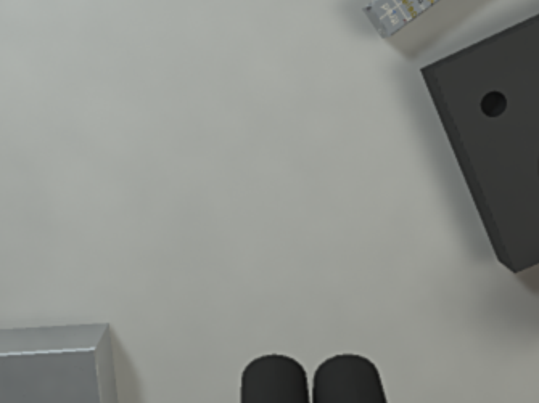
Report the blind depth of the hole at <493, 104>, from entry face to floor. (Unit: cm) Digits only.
1.2
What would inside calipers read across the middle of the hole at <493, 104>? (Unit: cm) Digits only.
1.2
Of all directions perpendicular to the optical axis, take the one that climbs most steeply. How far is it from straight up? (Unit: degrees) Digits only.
78
